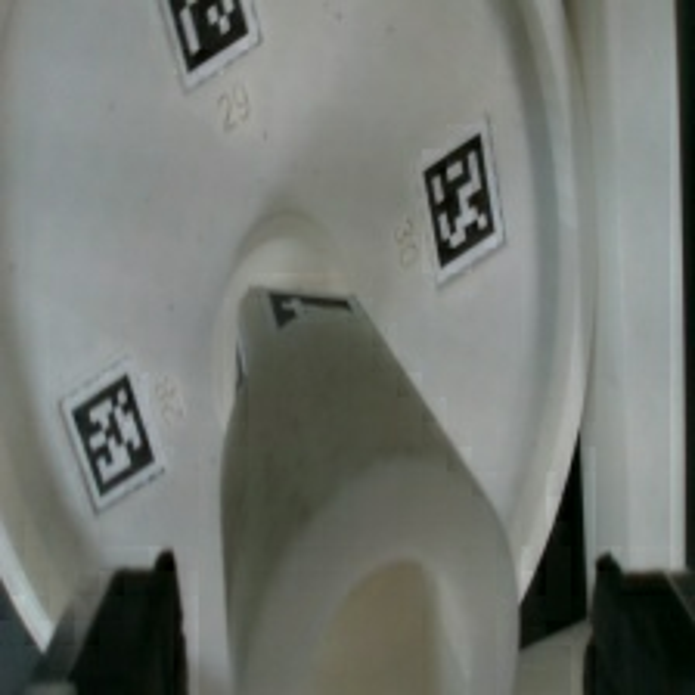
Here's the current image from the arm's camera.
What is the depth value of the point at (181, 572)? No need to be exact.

~0.18 m

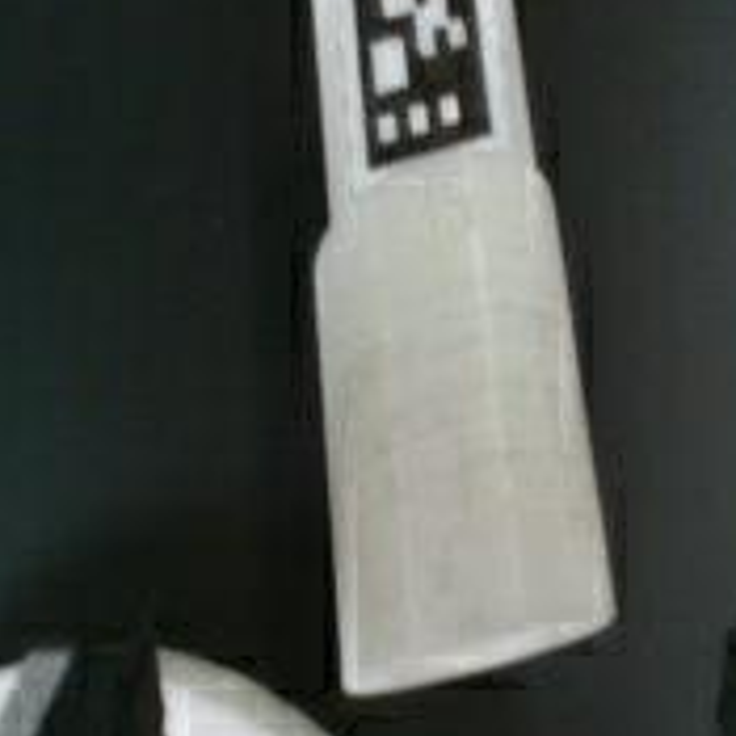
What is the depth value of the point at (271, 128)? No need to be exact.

~0.14 m

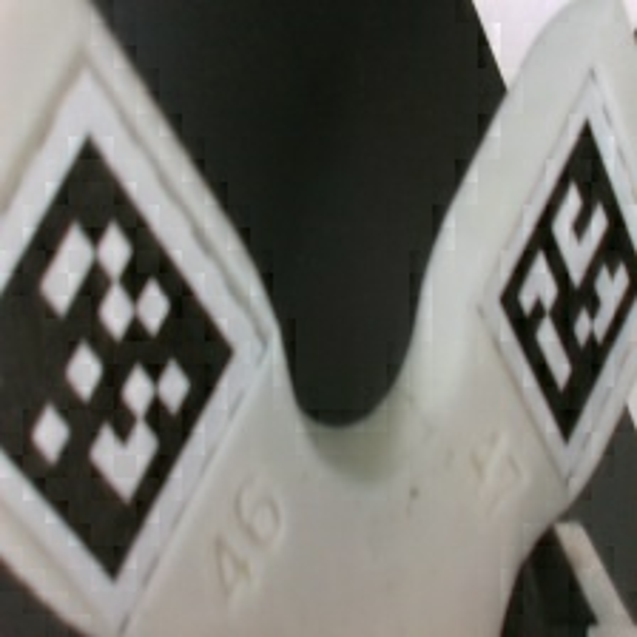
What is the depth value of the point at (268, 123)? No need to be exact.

~0.13 m

